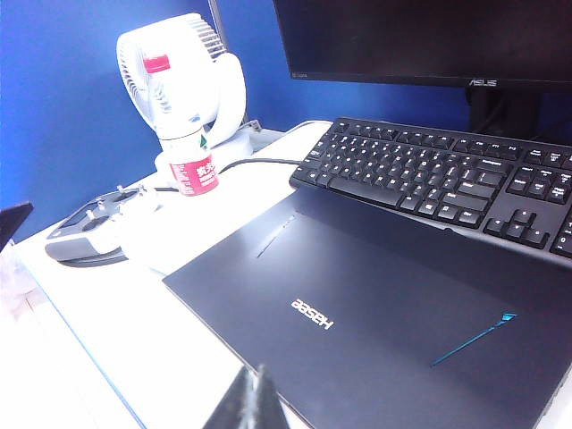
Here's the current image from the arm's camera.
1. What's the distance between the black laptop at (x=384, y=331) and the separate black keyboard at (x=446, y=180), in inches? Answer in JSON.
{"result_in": 9.0}
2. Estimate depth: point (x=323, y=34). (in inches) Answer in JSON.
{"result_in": 21.9}
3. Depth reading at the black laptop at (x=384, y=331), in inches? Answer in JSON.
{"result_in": 13.4}
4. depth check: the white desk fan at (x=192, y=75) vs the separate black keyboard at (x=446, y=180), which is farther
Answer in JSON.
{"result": "white desk fan"}
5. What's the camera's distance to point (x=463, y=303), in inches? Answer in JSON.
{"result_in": 13.6}
